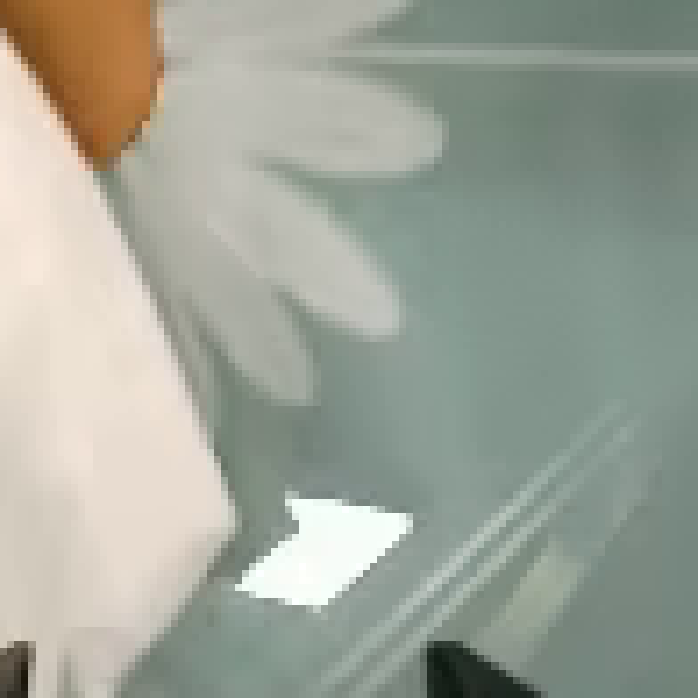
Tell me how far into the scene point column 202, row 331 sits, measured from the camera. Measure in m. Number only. 0.240
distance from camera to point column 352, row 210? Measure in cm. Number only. 22.0
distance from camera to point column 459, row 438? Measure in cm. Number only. 22.5
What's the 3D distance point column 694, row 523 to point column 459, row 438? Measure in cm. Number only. 3.3
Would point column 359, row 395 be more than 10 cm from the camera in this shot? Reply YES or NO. YES
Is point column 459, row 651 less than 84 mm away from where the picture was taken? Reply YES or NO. NO
